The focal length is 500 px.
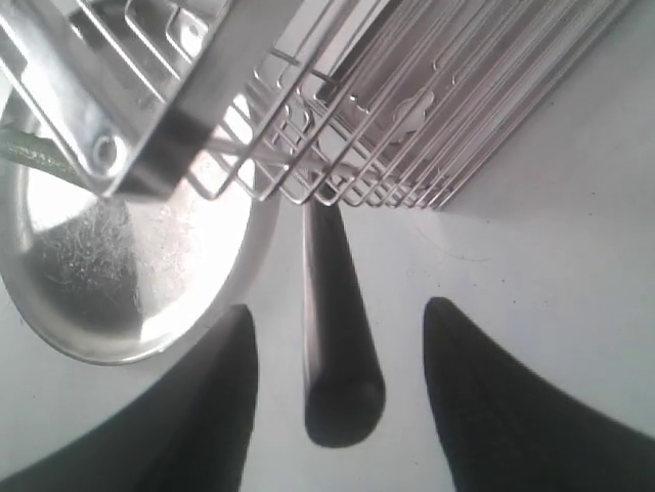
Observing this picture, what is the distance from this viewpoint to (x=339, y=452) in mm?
296

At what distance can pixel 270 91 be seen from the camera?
0.349 metres

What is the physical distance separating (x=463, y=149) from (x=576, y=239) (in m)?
0.076

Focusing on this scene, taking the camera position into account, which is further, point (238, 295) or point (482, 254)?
point (238, 295)

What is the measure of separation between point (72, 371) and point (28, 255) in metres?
0.107

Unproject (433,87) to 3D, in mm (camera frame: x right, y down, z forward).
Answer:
(62, -79, 297)

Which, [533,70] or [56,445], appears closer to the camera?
[533,70]

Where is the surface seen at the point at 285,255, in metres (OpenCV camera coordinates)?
(-0.027, 0.021, 0.328)

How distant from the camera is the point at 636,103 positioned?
254mm

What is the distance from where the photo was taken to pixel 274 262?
330 mm

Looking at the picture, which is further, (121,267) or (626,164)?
(121,267)

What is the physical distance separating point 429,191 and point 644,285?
0.378 feet

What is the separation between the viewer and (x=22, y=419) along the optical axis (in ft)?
1.344

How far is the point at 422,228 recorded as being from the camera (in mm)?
293

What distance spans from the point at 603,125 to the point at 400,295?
138 mm

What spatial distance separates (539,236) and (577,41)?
0.104 metres

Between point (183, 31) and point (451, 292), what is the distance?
265mm

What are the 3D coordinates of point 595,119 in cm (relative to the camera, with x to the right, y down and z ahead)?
(13.8, -5.3, 26.1)

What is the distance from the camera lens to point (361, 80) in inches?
12.43

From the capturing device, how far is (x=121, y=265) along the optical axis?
383 mm

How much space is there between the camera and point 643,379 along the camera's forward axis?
9.40 inches
